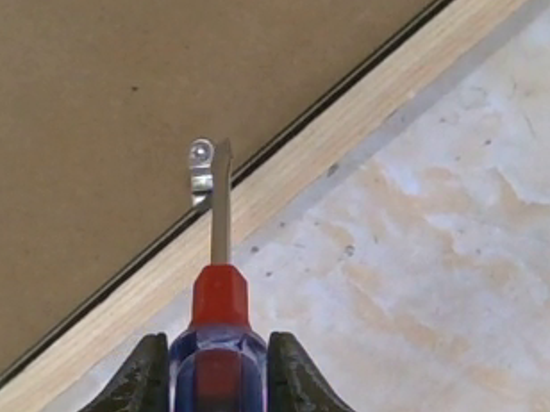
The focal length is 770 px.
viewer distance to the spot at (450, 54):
0.233 m
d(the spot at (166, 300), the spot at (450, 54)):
0.114 m
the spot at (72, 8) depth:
0.217 m
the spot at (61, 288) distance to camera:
0.239 m
